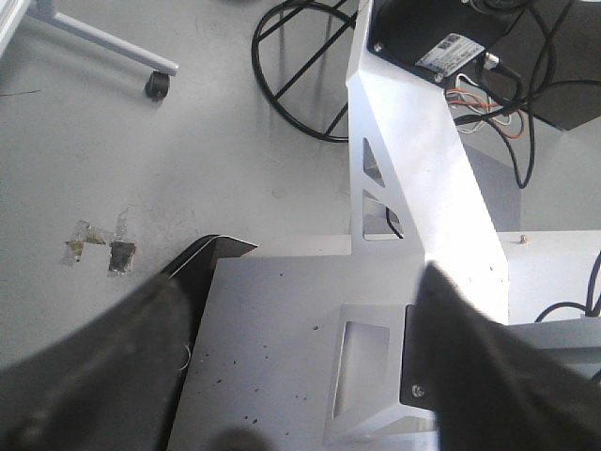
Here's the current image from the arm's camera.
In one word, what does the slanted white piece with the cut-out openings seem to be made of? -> Metal
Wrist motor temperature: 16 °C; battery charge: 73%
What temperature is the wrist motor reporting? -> The wrist motor is reporting 16 °C.
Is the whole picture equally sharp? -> No, the dark shapes along the bottom are noticeably blurry compared with the rest.
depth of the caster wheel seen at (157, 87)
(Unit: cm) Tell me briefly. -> 114.8cm or so.
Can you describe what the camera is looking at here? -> The view looks over a grey floor with white, panel-like equipment on the right, including a slanted piece with cut-out openings. Black cables and a dark box with a label are at the upper right, and part of a black ring sits at the top. Blurry dark shapes fill the bottom edge.
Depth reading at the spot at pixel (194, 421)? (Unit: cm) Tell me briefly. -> 78.1cm, roughly.
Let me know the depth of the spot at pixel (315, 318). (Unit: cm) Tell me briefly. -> Roughly 62.2cm from the viewpoint.
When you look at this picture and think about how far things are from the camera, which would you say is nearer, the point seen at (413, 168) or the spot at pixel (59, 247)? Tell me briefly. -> Looks like the point seen at (413, 168).
